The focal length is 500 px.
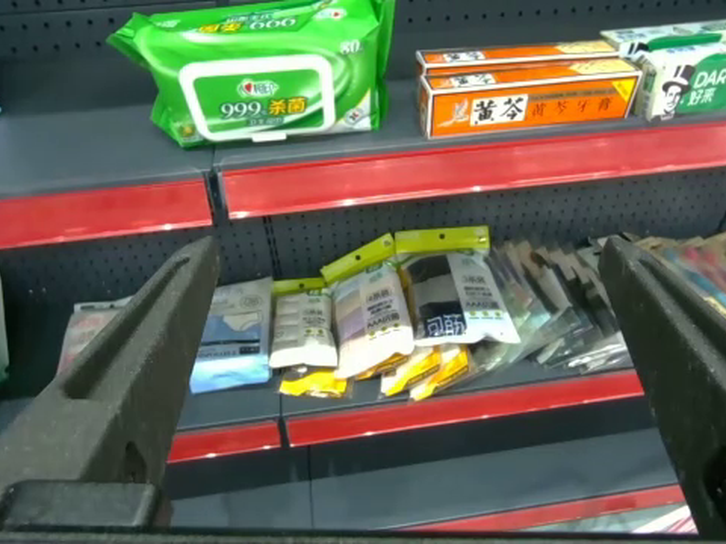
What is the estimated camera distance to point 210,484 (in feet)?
3.30

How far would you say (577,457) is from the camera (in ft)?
3.38

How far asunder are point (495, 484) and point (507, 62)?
84.6 centimetres

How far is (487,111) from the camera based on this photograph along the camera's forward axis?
424 millimetres

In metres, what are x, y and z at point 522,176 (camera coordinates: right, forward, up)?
(0.140, 0.443, 0.085)

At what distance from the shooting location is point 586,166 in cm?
44.9

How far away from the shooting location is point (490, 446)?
1046mm

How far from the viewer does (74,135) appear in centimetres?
47.3

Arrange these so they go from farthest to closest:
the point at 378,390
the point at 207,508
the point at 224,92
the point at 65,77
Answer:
the point at 207,508, the point at 378,390, the point at 65,77, the point at 224,92

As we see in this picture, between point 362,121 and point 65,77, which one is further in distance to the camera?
point 65,77

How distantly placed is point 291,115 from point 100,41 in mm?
349

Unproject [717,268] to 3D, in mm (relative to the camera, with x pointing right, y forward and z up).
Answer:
(625, 878, 6)

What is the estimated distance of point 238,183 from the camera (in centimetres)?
41.7

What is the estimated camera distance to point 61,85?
0.55 m

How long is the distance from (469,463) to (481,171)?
2.551ft

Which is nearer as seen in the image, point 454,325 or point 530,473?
point 454,325

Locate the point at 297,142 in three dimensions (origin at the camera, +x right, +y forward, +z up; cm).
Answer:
(-6.0, 44.4, 11.4)

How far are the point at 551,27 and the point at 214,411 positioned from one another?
69.7 centimetres

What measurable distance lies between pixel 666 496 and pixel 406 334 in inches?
28.27

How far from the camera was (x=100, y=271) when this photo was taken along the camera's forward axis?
2.706 ft

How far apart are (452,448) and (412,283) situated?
1.515 feet

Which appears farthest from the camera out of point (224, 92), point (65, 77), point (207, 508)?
point (207, 508)

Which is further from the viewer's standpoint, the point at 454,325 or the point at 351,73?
the point at 454,325
